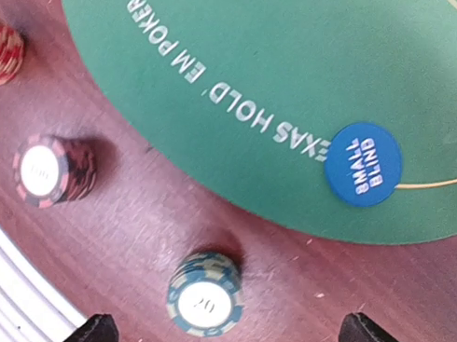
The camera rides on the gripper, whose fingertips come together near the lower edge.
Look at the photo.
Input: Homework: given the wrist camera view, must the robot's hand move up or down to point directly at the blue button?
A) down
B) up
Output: B
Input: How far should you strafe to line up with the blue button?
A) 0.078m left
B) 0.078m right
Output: B
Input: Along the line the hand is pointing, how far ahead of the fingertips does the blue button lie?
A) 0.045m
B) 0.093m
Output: B
